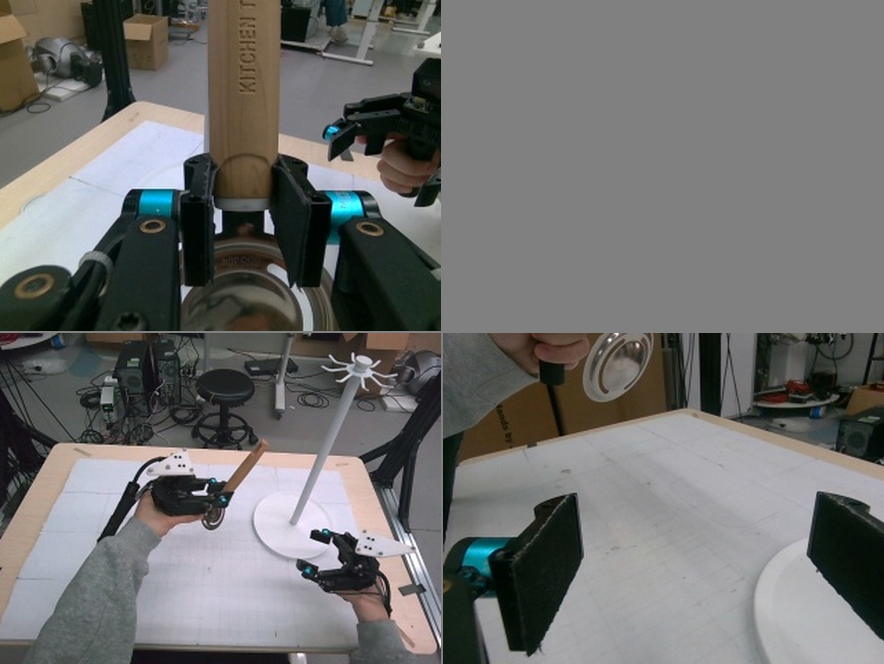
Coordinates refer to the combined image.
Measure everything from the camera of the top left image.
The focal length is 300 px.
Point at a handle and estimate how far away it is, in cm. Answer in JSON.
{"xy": [243, 88], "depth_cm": 8.4}
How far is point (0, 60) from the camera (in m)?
1.712
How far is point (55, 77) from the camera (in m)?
2.189
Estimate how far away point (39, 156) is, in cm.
149.3
